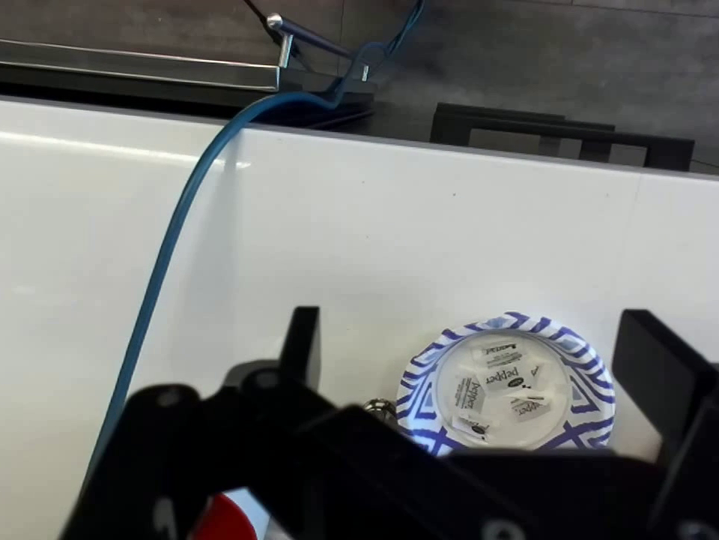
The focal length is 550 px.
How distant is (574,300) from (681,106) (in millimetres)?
980

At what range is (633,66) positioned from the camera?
113.3 centimetres

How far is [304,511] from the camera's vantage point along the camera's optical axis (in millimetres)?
99

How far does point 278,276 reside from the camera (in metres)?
0.42

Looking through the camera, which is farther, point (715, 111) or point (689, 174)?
point (715, 111)

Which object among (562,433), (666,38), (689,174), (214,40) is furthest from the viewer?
(214,40)

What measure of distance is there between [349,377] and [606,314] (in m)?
0.20

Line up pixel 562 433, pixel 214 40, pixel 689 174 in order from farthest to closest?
pixel 214 40
pixel 562 433
pixel 689 174

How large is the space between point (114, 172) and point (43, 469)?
29.5 cm

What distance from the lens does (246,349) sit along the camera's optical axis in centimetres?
43.9

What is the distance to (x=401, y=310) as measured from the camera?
1.351 ft

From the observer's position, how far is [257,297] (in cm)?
42.4

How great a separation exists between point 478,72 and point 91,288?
974 millimetres

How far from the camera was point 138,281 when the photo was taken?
0.43 meters

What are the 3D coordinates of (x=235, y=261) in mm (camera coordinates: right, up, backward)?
(-94, 7, -417)

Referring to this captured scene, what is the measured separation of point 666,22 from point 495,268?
3.308ft

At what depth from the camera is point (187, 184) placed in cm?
36.5

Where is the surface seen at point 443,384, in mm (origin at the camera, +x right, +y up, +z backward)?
(64, -88, -423)

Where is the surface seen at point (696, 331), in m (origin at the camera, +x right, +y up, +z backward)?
(0.239, -0.043, -0.389)

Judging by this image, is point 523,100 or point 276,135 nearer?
point 276,135

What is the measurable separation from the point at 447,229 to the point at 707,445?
0.31m

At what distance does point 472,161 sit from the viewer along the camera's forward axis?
0.37 m

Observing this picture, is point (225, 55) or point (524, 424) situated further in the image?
point (225, 55)
